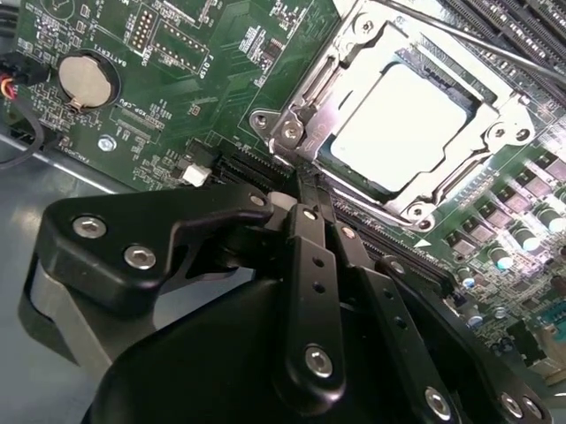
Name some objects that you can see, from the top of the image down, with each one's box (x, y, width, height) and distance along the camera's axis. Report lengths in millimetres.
black memory slot: [442, 0, 124, 106], 121 mm
green motherboard: [16, 0, 550, 344], 137 mm
silver CPU processor: [250, 0, 285, 231], 134 mm
black cable connector: [0, 51, 50, 35], 129 mm
black memory slot: [211, 166, 38, 18], 154 mm
silver cylindrical capacitor: [537, 208, 29, 25], 160 mm
silver cylindrical capacitor: [511, 227, 29, 25], 164 mm
silver cylindrical capacitor: [489, 246, 25, 24], 171 mm
silver cylindrical capacitor: [457, 267, 18, 22], 181 mm
silver cylindrical capacitor: [461, 304, 23, 24], 198 mm
silver cylindrical capacitor: [493, 307, 14, 13], 201 mm

